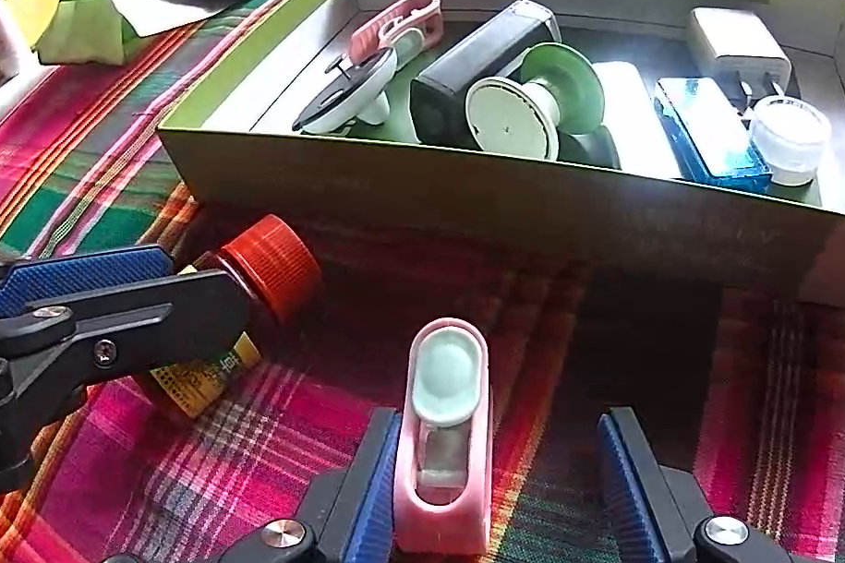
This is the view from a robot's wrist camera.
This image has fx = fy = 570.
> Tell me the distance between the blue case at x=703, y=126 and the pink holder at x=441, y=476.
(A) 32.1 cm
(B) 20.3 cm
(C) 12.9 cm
C
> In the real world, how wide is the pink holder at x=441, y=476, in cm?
1.8 cm.
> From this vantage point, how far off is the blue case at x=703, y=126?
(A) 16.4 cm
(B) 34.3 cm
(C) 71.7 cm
A
